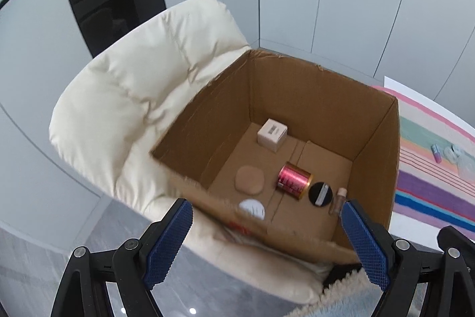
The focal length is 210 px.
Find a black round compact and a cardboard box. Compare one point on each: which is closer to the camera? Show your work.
Black round compact: at (320, 193), depth ≈ 41.6 cm
Cardboard box: at (377, 154), depth ≈ 32.3 cm
Compare the depths: 32.3 < 41.6
Answer: cardboard box
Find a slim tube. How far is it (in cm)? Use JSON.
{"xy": [337, 200], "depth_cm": 40.4}
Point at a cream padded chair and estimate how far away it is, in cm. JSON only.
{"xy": [134, 87], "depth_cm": 32.3}
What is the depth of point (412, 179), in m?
0.406
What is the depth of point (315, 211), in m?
0.405
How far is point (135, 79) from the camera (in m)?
0.320
